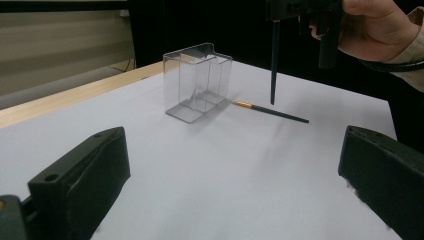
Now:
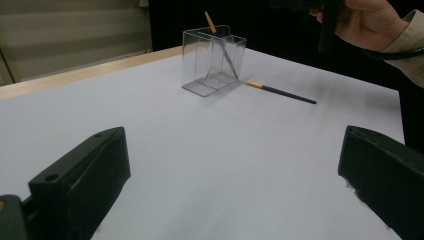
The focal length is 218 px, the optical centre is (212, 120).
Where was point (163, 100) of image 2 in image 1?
[145, 131]
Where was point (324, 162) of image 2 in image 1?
[325, 197]
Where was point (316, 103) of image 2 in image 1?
[308, 122]
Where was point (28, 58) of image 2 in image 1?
[0, 75]
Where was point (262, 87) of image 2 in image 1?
[252, 107]
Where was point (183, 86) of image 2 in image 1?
[167, 112]
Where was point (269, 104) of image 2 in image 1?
[260, 127]
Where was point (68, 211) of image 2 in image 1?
on the gripper
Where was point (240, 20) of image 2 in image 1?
[224, 29]
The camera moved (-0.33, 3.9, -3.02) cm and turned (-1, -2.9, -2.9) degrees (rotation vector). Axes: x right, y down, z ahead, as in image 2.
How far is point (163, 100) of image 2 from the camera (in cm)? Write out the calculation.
Match in image 1: (145, 131)
Lens distortion: small
Corrected for the turn = (145, 131) rotated by (1, 2.9, 2.9) degrees = (157, 124)
Disparity in y = 124 − 100 = 24 px
Pixels from centre = 124 − 120 = 4 px
Depth = (focal length × move down − pixels from centre × move ahead) / disparity = (218 × 3.9 − 4 × (-3.02)) / 24 = (850.2 − (-12.08)) / 24 = 862.28 / 24 = 35.9 cm
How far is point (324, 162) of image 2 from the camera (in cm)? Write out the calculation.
Match in image 1: (325, 197)
Lens distortion: small
Corrected for the turn = (325, 197) rotated by (1, 2.9, 2.9) degrees = (335, 201)
Disparity in y = 201 − 162 = 39 px
Pixels from centre = 201 − 120 = 81 px
Depth = (focal length × move down − pixels from centre × move ahead) / disparity = (218 × 3.9 − 81 × (-3.02)) / 39 = (850.2 − (-244.62)) / 39 = 1094.82 / 39 = 28.1 cm
